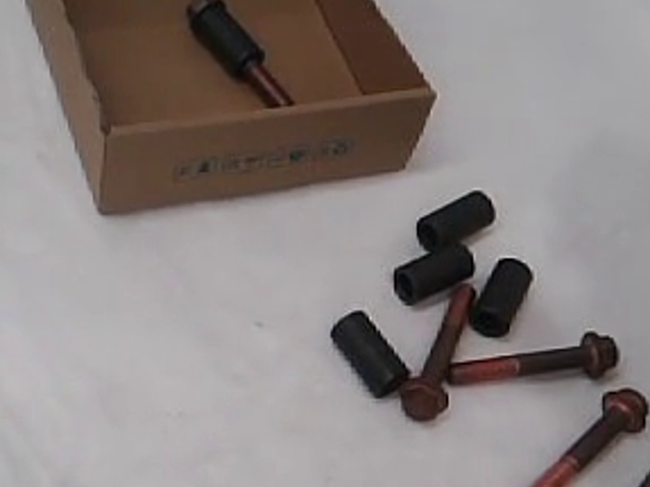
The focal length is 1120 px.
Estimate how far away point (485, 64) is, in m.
0.567
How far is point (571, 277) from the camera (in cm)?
50.1
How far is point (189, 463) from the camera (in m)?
0.419
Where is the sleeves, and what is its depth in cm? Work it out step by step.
Location: (454, 220)
Edges: (420, 239), (493, 202)
Size in the image = sqrt((493 - 420)**2 + (239 - 202)**2) = 82 px
True size ~ 3.6 cm
Distance from the camera = focal length * true size / size in the image = 1120 * 3.6 / 82 = 49.2 cm
